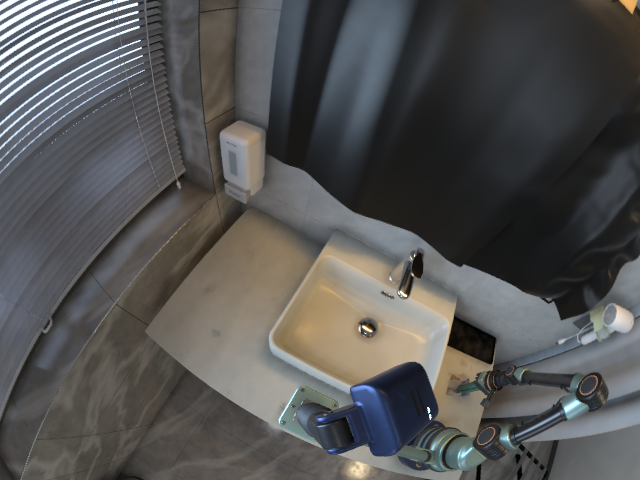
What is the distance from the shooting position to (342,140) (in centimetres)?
49.8

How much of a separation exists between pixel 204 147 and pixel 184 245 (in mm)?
330

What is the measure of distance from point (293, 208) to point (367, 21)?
626 mm

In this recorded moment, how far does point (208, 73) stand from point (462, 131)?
0.572 metres

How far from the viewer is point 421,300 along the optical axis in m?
0.707

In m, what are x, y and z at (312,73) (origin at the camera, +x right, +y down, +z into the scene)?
(-0.015, -0.341, 0.427)

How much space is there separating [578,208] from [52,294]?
127.4 centimetres

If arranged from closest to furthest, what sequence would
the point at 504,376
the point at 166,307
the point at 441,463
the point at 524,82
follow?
1. the point at 524,82
2. the point at 441,463
3. the point at 504,376
4. the point at 166,307

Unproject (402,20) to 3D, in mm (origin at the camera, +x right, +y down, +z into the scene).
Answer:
(131, -350, 268)

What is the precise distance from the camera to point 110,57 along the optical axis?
283mm

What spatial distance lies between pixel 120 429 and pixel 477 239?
1603 millimetres

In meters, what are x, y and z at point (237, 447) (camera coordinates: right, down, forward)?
(-0.470, 1.182, 1.004)

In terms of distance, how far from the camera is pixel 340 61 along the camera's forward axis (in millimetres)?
387

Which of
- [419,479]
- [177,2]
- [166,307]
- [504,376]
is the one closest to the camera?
[177,2]

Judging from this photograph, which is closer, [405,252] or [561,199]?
[561,199]

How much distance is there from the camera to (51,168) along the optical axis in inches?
11.23

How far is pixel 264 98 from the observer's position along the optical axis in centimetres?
56.4

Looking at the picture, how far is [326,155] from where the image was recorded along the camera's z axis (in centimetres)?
55.7

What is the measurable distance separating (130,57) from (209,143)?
0.338m

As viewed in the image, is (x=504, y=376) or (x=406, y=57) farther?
(x=504, y=376)

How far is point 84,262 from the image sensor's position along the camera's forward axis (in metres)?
0.468

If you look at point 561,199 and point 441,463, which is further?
point 441,463

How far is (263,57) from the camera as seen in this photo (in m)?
0.472
